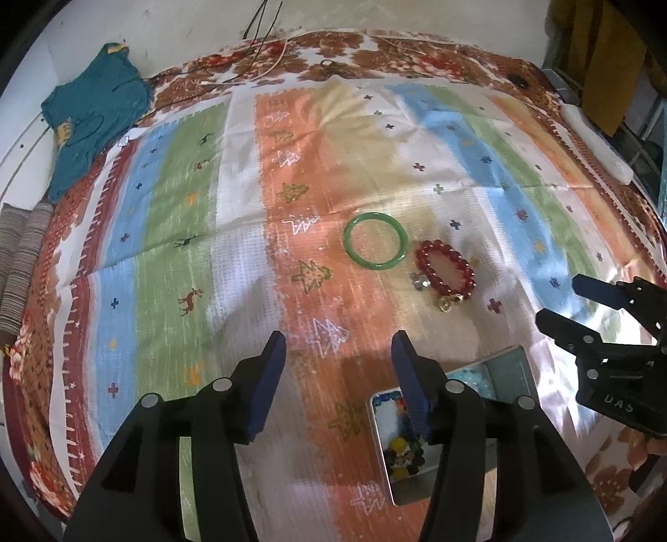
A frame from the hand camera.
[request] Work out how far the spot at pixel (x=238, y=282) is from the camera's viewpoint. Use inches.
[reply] around 10.0 in
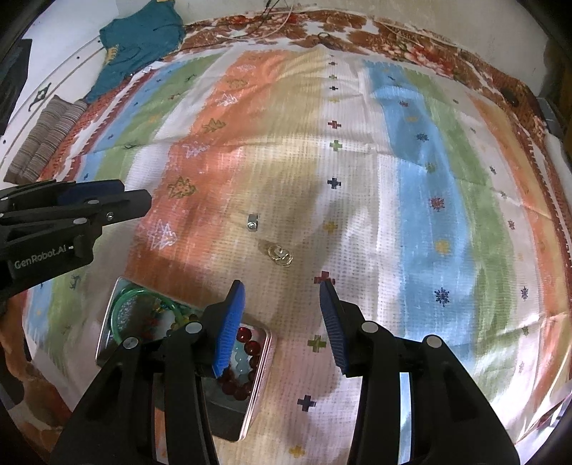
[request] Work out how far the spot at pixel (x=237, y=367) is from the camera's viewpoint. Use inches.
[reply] around 6.2 in
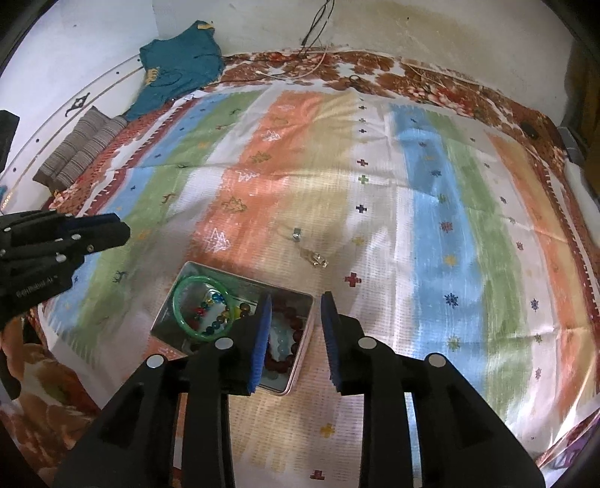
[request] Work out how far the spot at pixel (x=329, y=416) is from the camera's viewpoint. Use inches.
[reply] around 7.0 in
